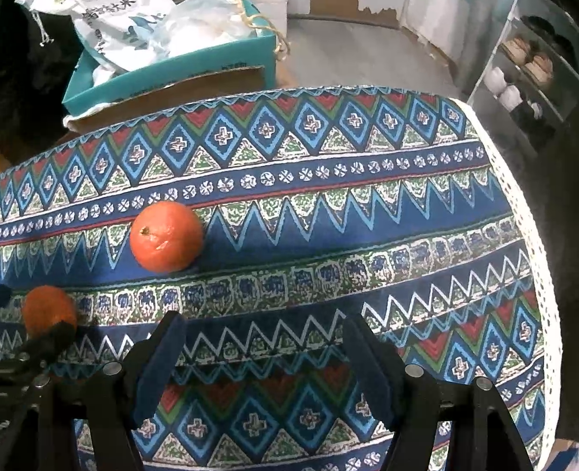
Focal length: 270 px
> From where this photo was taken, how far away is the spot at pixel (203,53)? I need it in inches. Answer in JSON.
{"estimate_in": 12.0}
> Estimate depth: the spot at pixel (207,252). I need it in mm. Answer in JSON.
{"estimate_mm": 176}
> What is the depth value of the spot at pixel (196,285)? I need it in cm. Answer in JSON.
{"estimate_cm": 16.8}
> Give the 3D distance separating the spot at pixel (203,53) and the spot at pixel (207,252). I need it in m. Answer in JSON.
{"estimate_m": 0.311}
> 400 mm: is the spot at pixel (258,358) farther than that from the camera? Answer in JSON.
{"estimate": false}
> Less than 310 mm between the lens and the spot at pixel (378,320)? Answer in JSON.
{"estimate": true}
